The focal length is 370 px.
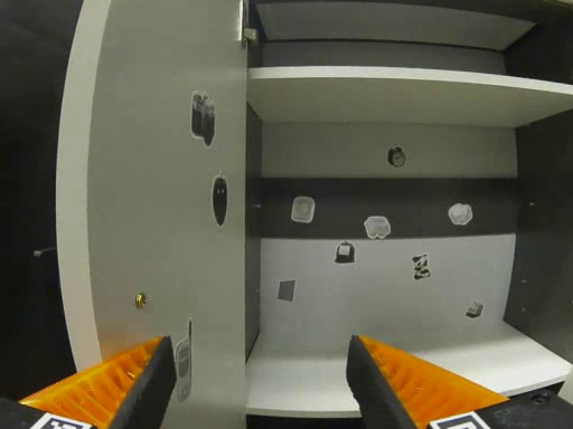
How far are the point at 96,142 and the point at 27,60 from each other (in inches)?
26.35

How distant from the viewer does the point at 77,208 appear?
0.109m

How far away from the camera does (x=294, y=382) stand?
467 mm

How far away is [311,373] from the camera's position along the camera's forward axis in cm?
49.9

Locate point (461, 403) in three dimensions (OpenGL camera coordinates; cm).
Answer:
(5.5, -6.8, -8.7)

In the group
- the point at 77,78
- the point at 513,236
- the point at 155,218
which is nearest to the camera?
the point at 77,78

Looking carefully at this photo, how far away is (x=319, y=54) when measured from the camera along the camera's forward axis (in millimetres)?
552

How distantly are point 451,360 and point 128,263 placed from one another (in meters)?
0.536

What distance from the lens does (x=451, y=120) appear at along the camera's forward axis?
1.684ft

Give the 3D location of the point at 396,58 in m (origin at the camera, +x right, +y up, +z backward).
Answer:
(0.197, 0.302, -0.547)

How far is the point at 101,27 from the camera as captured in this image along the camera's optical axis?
0.345 feet

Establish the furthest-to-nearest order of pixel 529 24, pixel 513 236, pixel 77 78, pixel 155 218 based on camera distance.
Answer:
pixel 513 236, pixel 529 24, pixel 155 218, pixel 77 78

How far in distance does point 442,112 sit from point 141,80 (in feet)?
1.482

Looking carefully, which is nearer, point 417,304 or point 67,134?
point 67,134

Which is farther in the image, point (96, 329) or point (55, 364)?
point (55, 364)

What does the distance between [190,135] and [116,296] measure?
12.0 cm

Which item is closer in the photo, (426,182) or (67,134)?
(67,134)

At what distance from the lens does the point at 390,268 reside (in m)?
0.587

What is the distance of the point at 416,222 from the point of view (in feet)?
1.895

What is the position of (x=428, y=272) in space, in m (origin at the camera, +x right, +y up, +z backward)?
(0.247, -0.117, -0.586)

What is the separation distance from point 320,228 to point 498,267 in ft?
1.156

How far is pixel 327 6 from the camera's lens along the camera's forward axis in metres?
0.421

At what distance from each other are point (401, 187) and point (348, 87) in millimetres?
255
